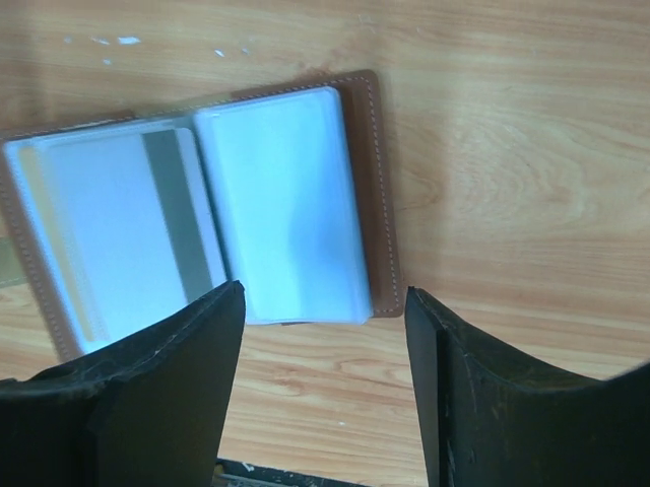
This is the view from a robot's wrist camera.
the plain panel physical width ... 5.8 centimetres
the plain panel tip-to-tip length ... 9.2 centimetres
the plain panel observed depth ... 17.1 centimetres
